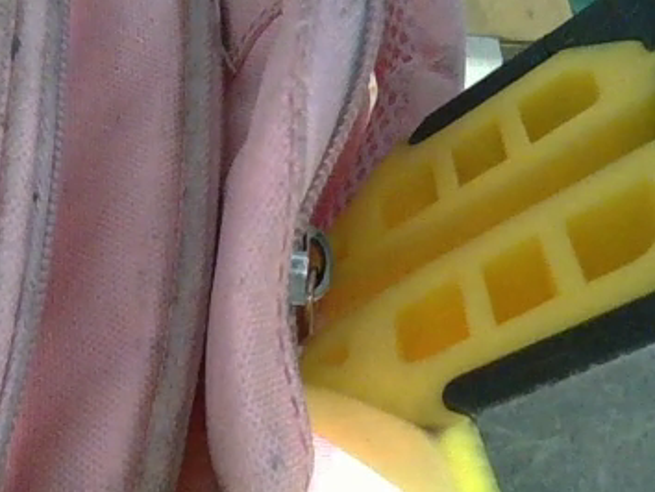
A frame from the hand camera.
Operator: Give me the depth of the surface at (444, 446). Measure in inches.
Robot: Approx. 3.2 inches
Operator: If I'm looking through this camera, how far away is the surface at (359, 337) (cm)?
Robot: Approx. 9.6 centimeters
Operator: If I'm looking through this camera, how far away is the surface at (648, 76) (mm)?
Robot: Approx. 93 millimeters
